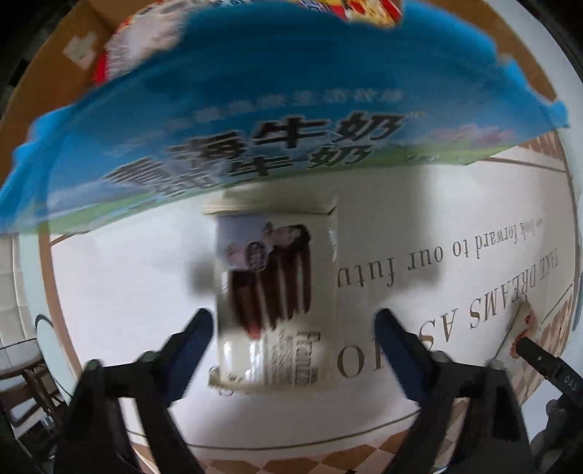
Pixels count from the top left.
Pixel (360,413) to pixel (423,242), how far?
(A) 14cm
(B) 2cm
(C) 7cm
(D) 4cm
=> A
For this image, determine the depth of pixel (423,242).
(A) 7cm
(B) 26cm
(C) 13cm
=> C
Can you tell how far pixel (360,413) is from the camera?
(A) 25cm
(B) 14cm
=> B
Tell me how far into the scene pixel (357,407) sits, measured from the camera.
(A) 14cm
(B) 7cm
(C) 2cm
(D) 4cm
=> A
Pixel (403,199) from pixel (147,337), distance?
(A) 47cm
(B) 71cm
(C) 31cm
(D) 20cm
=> D
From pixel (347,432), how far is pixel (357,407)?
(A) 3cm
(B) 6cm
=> A
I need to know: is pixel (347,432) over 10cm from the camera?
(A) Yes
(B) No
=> A
